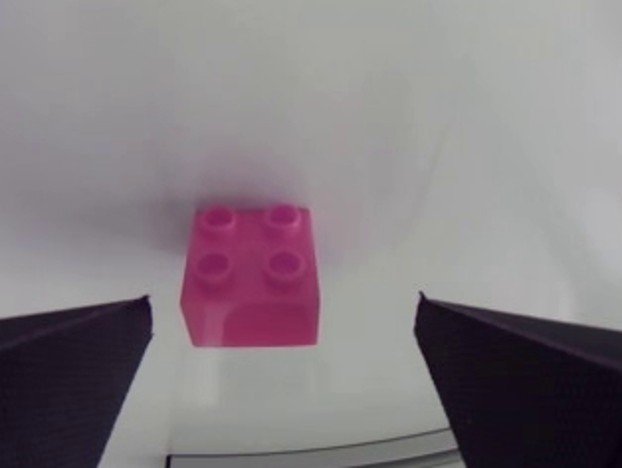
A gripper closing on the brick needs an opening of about 3.0 cm.
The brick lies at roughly 10.3 cm from the camera.
